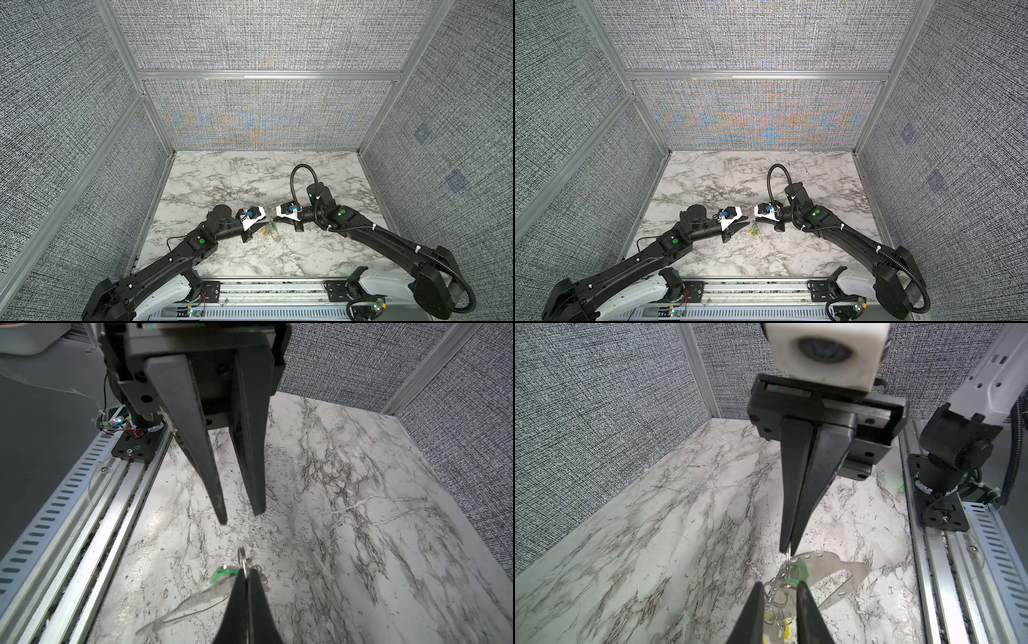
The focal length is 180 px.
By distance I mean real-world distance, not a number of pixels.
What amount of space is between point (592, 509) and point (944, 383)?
1.021 m

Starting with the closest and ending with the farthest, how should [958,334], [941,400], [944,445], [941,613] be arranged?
[941,613] < [944,445] < [958,334] < [941,400]

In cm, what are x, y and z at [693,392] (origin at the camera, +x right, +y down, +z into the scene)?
(-31.3, -34.2, 76.4)

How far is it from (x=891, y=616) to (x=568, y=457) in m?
0.729

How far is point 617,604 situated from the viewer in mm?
310

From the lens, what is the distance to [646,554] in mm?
370

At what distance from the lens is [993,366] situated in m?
0.232

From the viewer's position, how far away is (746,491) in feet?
1.485

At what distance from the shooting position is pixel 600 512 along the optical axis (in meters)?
0.479

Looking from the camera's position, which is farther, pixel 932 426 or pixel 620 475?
pixel 620 475

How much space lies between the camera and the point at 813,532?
13.59 inches

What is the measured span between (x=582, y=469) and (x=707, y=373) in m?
0.521

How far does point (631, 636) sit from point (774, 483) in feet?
1.149

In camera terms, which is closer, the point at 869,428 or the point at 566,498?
the point at 869,428

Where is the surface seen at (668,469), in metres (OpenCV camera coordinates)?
(-0.316, -0.041, 0.576)

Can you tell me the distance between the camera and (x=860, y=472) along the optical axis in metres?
0.151

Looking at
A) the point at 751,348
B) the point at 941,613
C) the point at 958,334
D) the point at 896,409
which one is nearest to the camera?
the point at 896,409

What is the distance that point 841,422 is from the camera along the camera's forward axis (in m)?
0.110

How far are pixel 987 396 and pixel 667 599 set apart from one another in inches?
21.60

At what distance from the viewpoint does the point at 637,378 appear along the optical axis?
580 mm

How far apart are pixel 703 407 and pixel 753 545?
680 millimetres

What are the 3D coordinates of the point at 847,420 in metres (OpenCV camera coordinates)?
(0.047, -0.035, 0.110)

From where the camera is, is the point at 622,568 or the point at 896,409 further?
the point at 622,568
